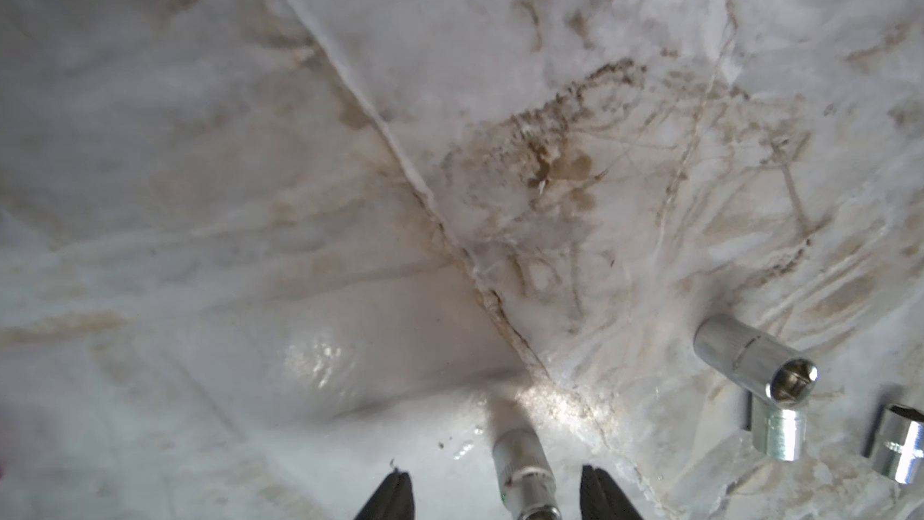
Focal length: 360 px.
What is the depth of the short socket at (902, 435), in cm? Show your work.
Physical size ≈ 2.7 cm
Endpoints: (888, 477), (912, 408)
Size in the image = √((912 - 888)² + (477 - 408)²) = 73 px
Depth = focal length · physical size / size in the image = 360 · 2.7 / 73 = 13.3 cm
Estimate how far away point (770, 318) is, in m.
0.126
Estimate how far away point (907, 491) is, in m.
0.161
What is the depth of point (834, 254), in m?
0.124
